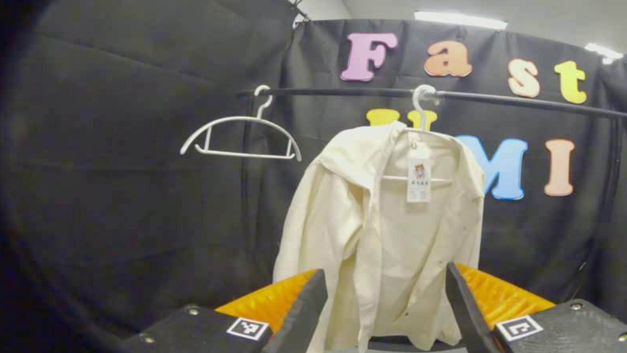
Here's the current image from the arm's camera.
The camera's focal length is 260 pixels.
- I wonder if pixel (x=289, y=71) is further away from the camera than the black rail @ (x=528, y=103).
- Yes.
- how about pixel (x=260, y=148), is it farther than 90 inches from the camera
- No.
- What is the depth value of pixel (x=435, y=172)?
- 19.1 inches.
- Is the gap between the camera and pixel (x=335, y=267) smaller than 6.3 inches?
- No.
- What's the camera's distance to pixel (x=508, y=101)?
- 13.5 inches.
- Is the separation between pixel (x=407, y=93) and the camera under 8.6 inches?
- No.
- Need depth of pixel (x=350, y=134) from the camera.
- 15.1 inches.
